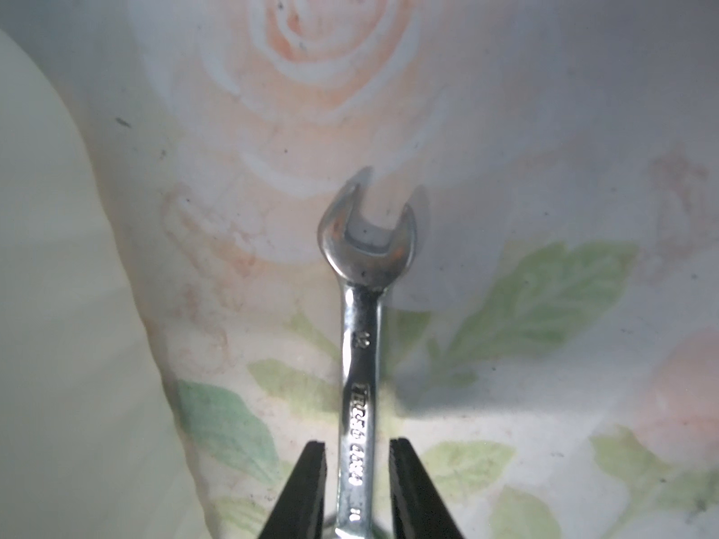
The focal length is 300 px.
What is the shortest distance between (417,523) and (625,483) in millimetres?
95

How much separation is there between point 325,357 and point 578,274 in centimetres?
7.8

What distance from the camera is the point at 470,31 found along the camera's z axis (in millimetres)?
73

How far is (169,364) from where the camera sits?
4.12 inches

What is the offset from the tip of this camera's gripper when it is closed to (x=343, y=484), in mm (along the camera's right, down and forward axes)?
(-3, 23, 19)

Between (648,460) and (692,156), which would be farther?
(648,460)

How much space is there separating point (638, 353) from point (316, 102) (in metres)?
0.115

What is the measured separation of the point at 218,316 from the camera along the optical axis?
9.8 cm

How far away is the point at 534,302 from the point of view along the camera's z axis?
9.0cm

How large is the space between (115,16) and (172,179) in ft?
0.123

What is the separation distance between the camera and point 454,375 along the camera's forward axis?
9.9 cm

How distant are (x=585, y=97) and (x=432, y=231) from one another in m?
0.045

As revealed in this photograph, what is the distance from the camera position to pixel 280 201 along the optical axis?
0.086 metres

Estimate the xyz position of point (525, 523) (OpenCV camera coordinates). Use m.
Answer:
(0.063, 0.090, 0.116)

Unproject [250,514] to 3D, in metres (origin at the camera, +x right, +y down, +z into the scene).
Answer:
(-0.047, 0.097, 0.125)

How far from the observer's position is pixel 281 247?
9.0 centimetres

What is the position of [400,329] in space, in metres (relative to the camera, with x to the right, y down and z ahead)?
(0.013, 0.018, 0.095)

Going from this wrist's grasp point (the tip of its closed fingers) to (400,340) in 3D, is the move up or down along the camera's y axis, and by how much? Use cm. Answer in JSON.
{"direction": "up", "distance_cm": 3.2}

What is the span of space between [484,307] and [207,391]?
9.9 cm

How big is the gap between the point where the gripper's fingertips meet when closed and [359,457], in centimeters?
1.8

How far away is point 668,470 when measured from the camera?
0.104 meters

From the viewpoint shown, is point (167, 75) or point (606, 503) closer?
point (167, 75)

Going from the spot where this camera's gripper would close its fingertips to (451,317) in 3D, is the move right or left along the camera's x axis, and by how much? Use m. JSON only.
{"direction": "right", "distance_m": 0.031}

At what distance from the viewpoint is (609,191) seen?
81 mm

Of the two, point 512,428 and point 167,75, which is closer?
point 167,75
